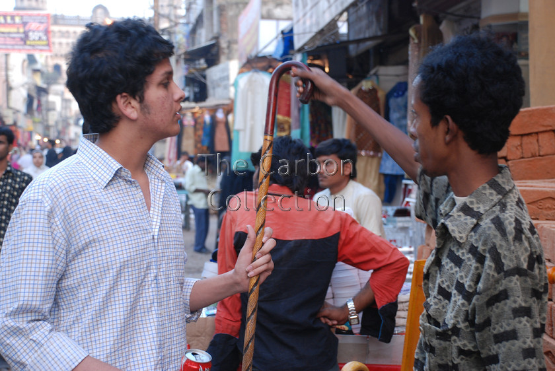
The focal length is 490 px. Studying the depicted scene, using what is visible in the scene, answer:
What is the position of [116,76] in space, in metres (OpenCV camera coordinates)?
(-0.52, -0.35, 1.61)

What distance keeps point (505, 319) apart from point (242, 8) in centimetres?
2341

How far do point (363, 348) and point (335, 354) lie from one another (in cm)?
32

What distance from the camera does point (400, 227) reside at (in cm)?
577

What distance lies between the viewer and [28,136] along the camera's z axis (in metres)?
45.8

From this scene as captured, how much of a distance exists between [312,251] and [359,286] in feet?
1.68

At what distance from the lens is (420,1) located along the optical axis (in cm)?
525

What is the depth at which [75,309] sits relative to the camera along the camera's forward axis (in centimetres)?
149

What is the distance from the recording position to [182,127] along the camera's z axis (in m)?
16.6

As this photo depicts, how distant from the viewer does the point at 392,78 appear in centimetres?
754

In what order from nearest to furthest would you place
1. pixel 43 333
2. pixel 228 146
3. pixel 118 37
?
1. pixel 43 333
2. pixel 118 37
3. pixel 228 146

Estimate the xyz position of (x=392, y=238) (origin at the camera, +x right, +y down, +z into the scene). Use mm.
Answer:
(1335, 616, 5730)

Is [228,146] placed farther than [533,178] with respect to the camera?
Yes

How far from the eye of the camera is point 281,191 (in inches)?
112

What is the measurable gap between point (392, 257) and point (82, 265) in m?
1.83

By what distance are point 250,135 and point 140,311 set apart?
6480mm

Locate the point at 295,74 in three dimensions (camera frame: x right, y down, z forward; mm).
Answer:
(73, -459, 2055)

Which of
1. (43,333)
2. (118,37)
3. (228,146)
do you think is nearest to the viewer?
(43,333)

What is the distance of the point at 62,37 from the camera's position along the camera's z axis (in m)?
79.9

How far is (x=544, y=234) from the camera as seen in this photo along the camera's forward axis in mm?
2139

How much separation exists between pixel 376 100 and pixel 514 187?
6.11 metres

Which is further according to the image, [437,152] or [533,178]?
[533,178]
